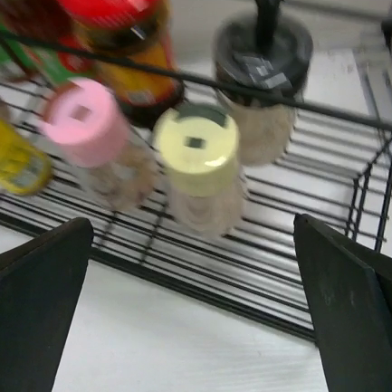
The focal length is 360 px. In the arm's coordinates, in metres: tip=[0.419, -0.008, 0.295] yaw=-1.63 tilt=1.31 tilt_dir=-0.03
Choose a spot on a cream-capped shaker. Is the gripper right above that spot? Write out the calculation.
Cream-capped shaker: pixel (196, 143)
Spot straight below the gripper: (223, 298)
Error right in the picture ≈ -0.002 m
Error up in the picture ≈ 0.054 m
Picture right, in the arm's axes = (cos(yaw), sin(yaw)) = (cos(-1.63), sin(-1.63)) = (-0.059, -0.998)
Picture up, in the arm's axes = (-sin(yaw), cos(yaw)) = (0.998, -0.059)
Move = error right × picture right + error up × picture up = -0.002 × (-0.059, -0.998) + 0.054 × (0.998, -0.059) = (0.054, -0.001) m
Goal = tip + move = (0.419, -0.008) + (0.054, -0.001) = (0.473, -0.009) m
Distance to move = √(0.054² + (-0.001)²) = 0.054 m
Lined up (within 0.02 m)? 0.054 ≥ 0.02, so no
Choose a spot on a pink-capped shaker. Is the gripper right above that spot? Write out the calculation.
Pink-capped shaker: pixel (86, 124)
Spot straight below the gripper: (223, 298)
Error right in the picture ≈ -0.065 m
Error up in the picture ≈ 0.069 m
Picture right, in the arm's axes = (cos(yaw), sin(yaw)) = (cos(-1.63), sin(-1.63)) = (-0.059, -0.998)
Picture up, in the arm's axes = (-sin(yaw), cos(yaw)) = (0.998, -0.059)
Move = error right × picture right + error up × picture up = -0.065 × (-0.059, -0.998) + 0.069 × (0.998, -0.059) = (0.073, 0.061) m
Goal = tip + move = (0.419, -0.008) + (0.073, 0.061) = (0.492, 0.053) m
Distance to move = √(0.073² + 0.061²) = 0.095 m
Lined up (within 0.02 m)? 0.095 ≥ 0.02, so no
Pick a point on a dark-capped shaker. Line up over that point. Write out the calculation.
Dark-capped shaker: pixel (261, 48)
Spot straight below the gripper: (223, 298)
Error right in the picture ≈ 0.037 m
Error up in the picture ≈ 0.111 m
Picture right, in the arm's axes = (cos(yaw), sin(yaw)) = (cos(-1.63), sin(-1.63)) = (-0.059, -0.998)
Picture up, in the arm's axes = (-sin(yaw), cos(yaw)) = (0.998, -0.059)
Move = error right × picture right + error up × picture up = 0.037 × (-0.059, -0.998) + 0.111 × (0.998, -0.059) = (0.109, -0.043) m
Goal = tip + move = (0.419, -0.008) + (0.109, -0.043) = (0.528, -0.051) m
Distance to move = √(0.109² + (-0.043)²) = 0.117 m
Lined up before the move (within 0.02 m)? 0.117 ≥ 0.02, so no
